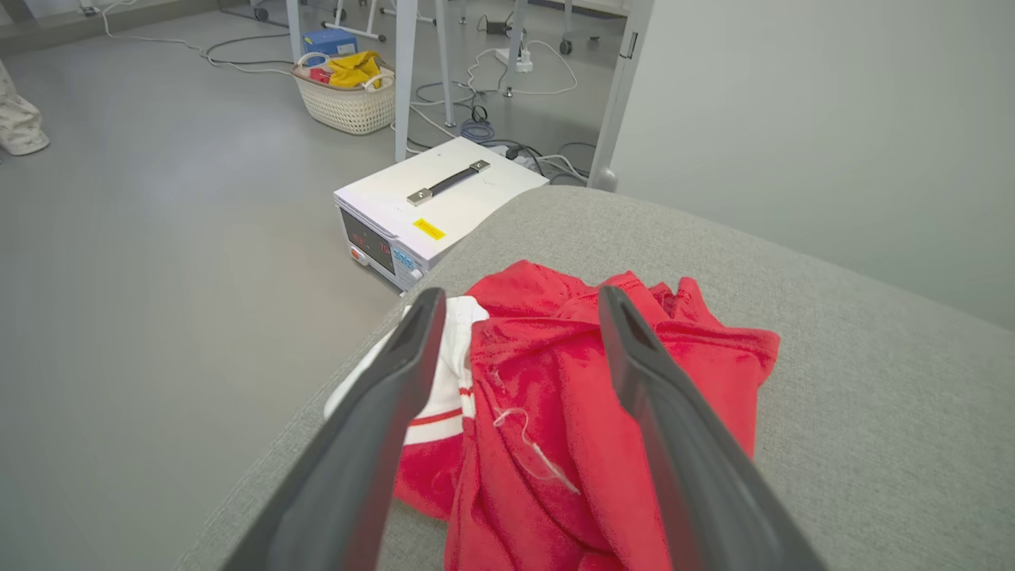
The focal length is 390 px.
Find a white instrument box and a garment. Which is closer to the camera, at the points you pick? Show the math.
White instrument box: at (431, 202), depth: about 69.2 cm
Garment: at (556, 396), depth: about 16.2 cm
Comparison: 16.2 < 69.2
Answer: garment
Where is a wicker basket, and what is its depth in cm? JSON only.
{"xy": [348, 92], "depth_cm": 107.4}
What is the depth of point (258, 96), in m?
1.388
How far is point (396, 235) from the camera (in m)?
0.631
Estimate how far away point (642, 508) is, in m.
0.126
